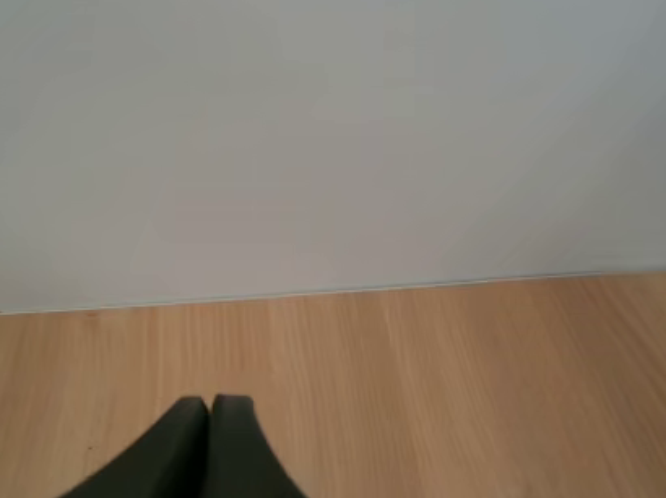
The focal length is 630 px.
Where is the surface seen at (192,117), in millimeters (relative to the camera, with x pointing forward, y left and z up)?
(355, 80, 75)

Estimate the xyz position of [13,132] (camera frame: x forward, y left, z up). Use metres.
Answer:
(0.346, 0.183, 0.067)

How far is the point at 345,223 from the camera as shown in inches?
16.80

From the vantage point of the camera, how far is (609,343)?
1.462ft

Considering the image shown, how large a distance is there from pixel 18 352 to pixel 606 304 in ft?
1.383

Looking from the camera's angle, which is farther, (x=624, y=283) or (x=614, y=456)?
(x=624, y=283)

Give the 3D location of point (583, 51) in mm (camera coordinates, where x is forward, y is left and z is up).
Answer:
(358, -138, 109)

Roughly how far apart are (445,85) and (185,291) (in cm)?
23.2

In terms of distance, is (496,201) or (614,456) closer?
(614,456)

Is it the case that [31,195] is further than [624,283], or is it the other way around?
[624,283]

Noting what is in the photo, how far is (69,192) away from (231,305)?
0.472ft

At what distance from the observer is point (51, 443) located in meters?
0.376

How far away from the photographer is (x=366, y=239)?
441mm

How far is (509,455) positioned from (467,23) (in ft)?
0.815

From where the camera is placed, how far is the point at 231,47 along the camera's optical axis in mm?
329

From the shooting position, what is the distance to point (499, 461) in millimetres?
378

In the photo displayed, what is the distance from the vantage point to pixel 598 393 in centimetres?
41.6

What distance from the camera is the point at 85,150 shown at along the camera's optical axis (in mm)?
361

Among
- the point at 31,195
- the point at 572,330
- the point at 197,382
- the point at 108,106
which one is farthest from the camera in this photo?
the point at 572,330

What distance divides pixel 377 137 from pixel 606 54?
0.134 metres

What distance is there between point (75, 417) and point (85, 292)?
9.5cm

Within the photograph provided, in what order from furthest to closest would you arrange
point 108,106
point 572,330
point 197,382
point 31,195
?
point 572,330
point 197,382
point 31,195
point 108,106

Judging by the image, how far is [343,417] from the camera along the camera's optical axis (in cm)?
39.7
